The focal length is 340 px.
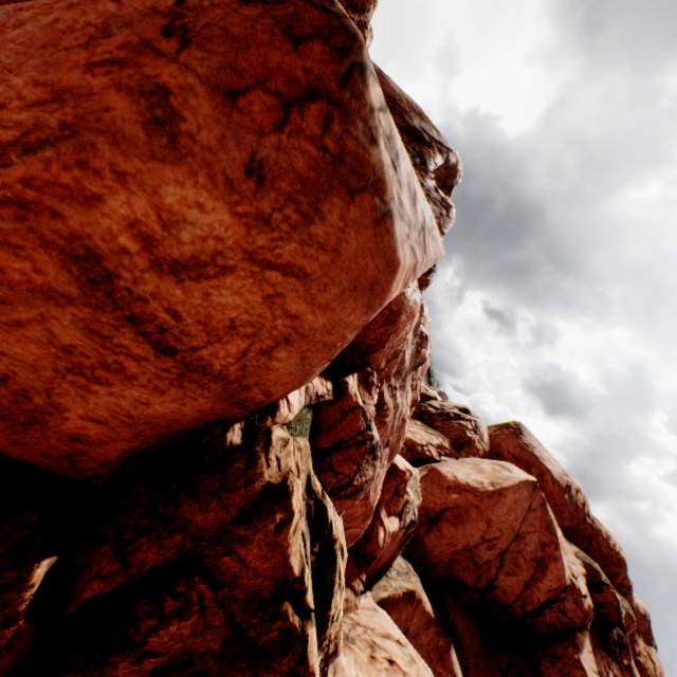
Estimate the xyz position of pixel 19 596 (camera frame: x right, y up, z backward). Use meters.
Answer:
(-1.98, -1.60, -2.10)

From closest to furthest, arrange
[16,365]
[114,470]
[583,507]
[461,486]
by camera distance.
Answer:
[16,365] → [114,470] → [461,486] → [583,507]

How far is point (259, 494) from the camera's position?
2.99 metres

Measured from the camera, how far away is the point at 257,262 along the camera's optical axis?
2.29 metres

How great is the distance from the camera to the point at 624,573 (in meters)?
38.6

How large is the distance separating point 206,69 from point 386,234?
1.54m

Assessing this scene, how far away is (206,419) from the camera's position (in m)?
2.89

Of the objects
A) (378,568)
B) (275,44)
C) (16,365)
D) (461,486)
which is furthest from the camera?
(461,486)

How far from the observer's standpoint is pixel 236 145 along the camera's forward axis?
1.97 m

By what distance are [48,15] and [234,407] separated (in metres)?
2.79

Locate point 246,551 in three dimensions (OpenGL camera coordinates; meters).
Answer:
(-0.75, -1.76, -2.79)

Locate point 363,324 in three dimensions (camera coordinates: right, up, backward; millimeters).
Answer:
(223, 128, -3035)

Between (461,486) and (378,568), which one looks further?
(461,486)

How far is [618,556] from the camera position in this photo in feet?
126

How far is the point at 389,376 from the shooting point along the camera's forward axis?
23.0ft

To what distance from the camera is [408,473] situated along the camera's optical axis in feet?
58.4

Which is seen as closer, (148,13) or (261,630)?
(148,13)

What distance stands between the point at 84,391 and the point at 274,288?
4.98 ft

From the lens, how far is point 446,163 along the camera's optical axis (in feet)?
29.3

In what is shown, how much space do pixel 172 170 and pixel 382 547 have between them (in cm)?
1932

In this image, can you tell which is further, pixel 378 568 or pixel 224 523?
pixel 378 568

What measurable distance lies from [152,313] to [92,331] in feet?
1.28

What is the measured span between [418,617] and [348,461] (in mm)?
20024
